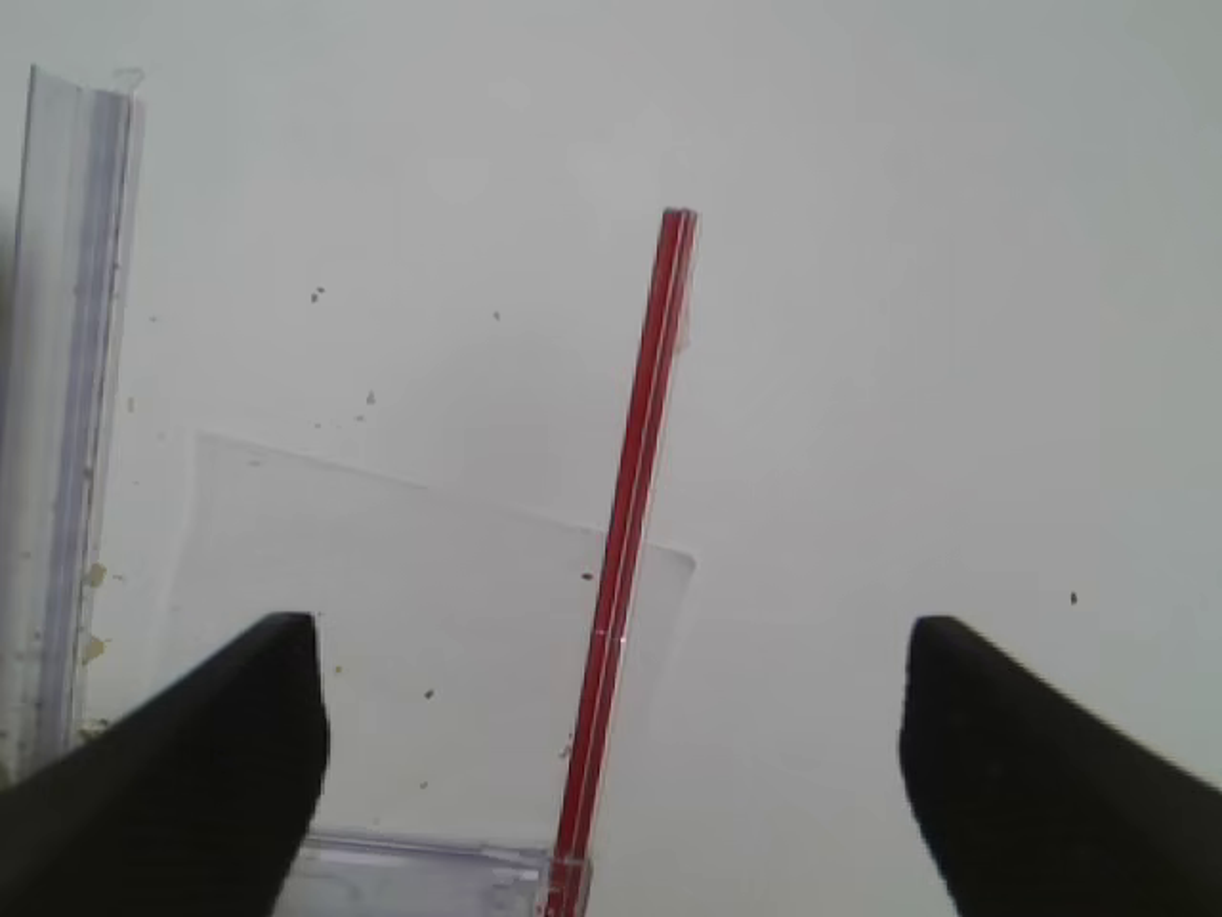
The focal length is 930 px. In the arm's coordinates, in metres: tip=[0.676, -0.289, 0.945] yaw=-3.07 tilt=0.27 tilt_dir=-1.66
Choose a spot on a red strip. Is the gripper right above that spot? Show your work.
Red strip: at (629, 554)
Where the gripper would land: (587, 470)
Gap right in the picture ≈ 0.013 m
Gap up in the picture ≈ -0.028 m
Picture right, in the arm's axes = (cos(yaw), sin(yaw)) = (cos(-3.07), sin(-3.07)) = (-0.997, -0.072)
Picture up, in the arm's axes = (-sin(yaw), cos(yaw)) = (0.072, -0.997)
Move = gap right × picture right + gap up × picture up = 0.013 × (-0.997, -0.072) + (-0.028) × (0.072, -0.997) = (-0.015, 0.027) m
Goal = tip + move = (0.676, -0.289) + (-0.015, 0.027) = (0.661, -0.262) m
Length of the move = √((-0.015)² + 0.027²) = 0.031 m
Lined up (within 0.02 m)? 0.031 ≥ 0.02, so no
